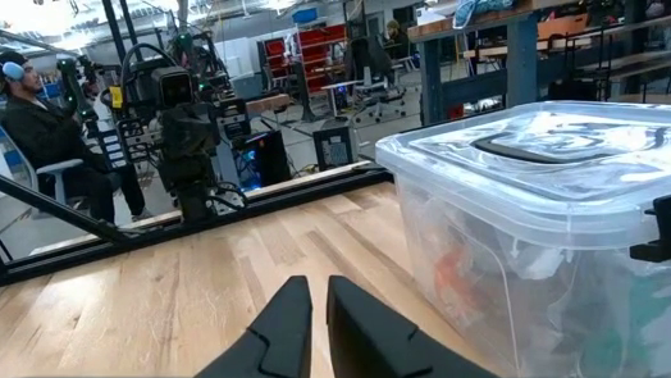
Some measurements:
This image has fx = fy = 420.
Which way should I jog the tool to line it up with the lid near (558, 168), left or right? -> right
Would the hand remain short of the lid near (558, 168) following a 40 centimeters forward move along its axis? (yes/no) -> no
